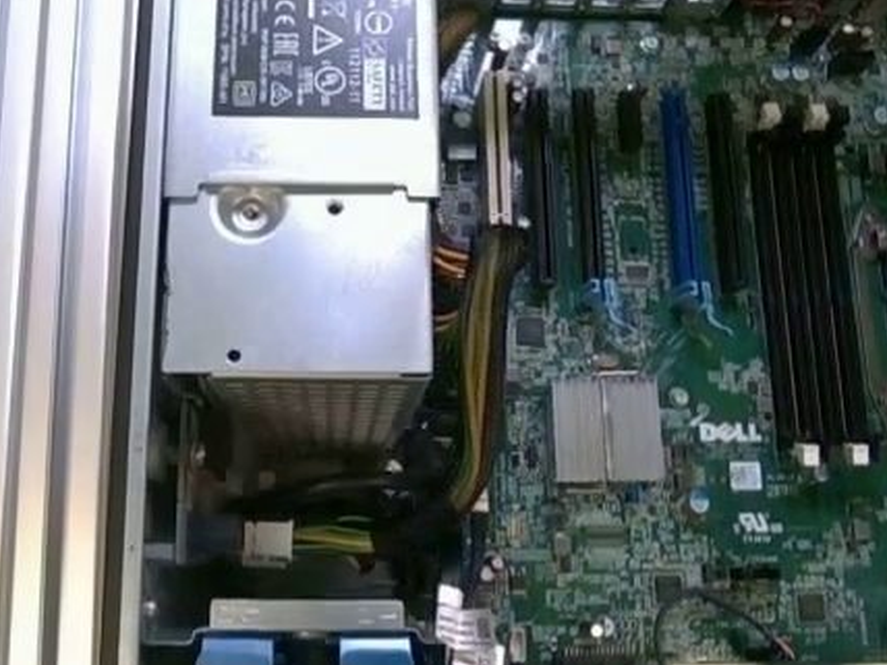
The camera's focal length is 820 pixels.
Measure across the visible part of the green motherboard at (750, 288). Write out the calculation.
Real size ≈ 26.0 cm
Edges: (750, 23), (750, 610)
Apparent size = 610 - 23 = 587 px
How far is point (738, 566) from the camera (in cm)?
32.0
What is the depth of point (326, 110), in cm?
19.6
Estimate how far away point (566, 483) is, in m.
0.323
